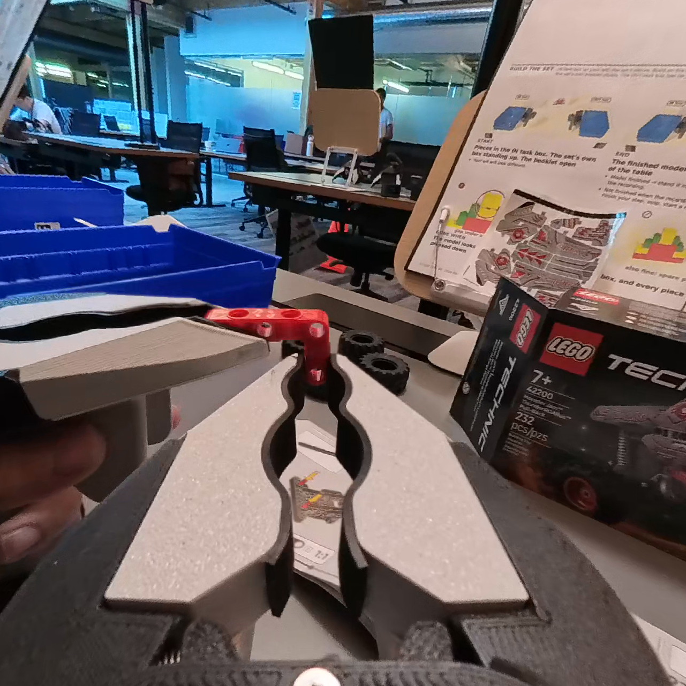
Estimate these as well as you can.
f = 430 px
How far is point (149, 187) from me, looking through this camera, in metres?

around 3.500m

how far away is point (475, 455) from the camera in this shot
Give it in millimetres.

around 90mm

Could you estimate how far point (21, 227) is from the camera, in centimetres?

around 74.4cm

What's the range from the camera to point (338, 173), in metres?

around 2.472m

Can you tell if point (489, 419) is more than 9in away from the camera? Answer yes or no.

yes

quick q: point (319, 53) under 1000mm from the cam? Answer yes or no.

no

